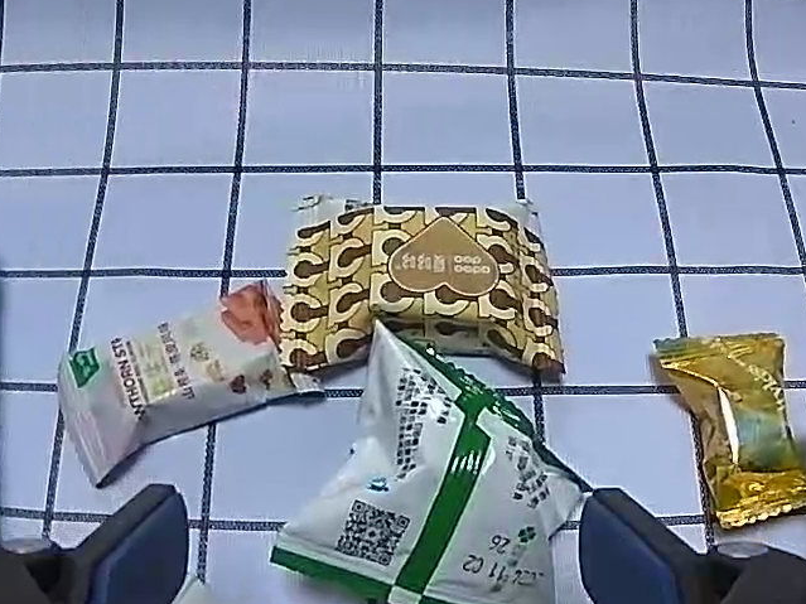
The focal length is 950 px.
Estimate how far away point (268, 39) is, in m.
0.277
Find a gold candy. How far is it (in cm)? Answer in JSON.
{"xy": [734, 431], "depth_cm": 20.6}
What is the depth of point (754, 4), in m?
0.281
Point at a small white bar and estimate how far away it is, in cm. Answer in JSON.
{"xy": [179, 381], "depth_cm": 21.7}
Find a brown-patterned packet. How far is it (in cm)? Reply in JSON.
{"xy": [432, 286], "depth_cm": 22.3}
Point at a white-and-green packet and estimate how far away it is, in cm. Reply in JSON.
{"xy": [432, 507], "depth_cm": 18.4}
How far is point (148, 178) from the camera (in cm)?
26.4
